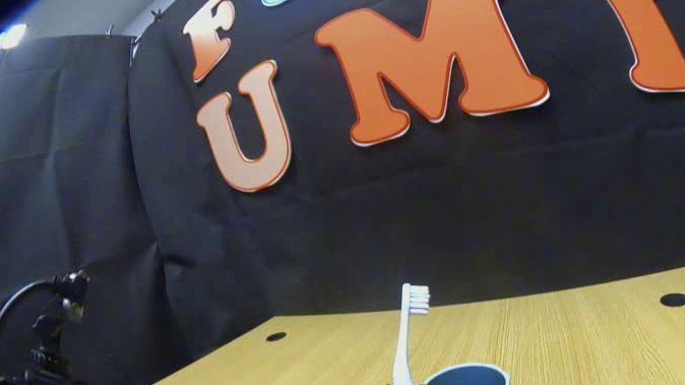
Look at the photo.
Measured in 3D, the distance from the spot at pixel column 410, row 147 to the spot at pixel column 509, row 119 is 7.2 in.
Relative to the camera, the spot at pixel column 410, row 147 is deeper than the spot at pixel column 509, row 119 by 3.9 in.
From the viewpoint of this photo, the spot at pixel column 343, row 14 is 21.6 in away.
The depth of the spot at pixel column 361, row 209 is 25.7 in.
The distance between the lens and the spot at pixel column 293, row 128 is 26.6 in.
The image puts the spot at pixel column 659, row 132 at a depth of 13.2 in.
